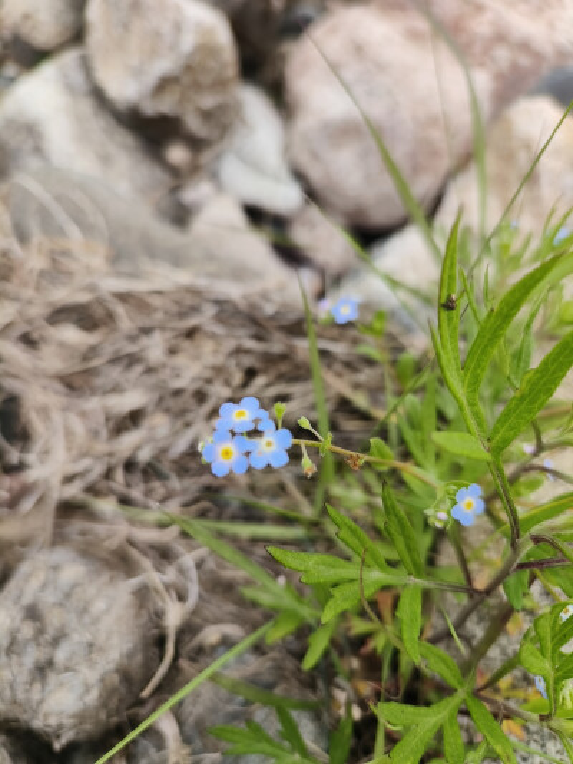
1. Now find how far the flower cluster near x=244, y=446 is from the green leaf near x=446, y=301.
0.05 meters.
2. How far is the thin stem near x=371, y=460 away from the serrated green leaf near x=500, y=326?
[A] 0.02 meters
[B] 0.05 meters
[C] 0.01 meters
[B] 0.05 meters
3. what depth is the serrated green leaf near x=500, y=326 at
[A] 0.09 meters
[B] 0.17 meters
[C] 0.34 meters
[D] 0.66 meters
[B] 0.17 meters
